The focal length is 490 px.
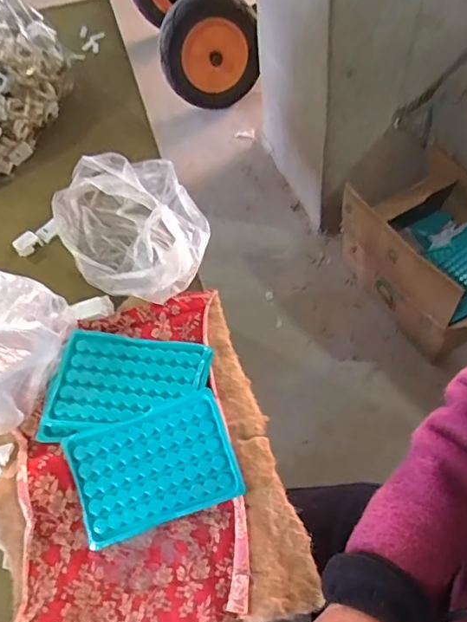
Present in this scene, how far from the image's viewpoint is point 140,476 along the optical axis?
15.61 inches

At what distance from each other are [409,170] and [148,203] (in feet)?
3.045

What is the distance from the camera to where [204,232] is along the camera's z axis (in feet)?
1.688

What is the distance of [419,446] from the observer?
340 mm

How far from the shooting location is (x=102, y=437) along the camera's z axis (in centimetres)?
41.3

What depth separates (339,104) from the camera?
119.9cm

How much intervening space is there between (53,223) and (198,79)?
4.423ft

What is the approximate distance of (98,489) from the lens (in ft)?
1.300

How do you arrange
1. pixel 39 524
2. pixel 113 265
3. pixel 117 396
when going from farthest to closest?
pixel 113 265
pixel 117 396
pixel 39 524

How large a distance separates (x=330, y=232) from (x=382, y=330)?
362 mm

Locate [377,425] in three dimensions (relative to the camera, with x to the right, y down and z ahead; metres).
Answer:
(0.349, 0.279, 1.132)

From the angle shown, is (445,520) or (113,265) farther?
(113,265)

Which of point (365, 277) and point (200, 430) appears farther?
point (365, 277)

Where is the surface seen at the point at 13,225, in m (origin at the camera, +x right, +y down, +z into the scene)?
(-0.244, -0.089, 0.613)

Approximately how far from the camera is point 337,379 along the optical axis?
1.206m

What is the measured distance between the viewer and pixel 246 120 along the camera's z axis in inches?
72.70

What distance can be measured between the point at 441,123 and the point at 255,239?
2.003 feet

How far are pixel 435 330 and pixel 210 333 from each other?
787mm

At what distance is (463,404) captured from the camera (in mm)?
351

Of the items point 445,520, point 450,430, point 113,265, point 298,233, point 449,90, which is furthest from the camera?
point 298,233

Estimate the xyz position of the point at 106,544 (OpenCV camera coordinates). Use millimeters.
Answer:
(-102, 187, 380)

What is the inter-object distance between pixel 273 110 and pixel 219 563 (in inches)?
55.19

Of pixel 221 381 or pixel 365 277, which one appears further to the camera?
pixel 365 277
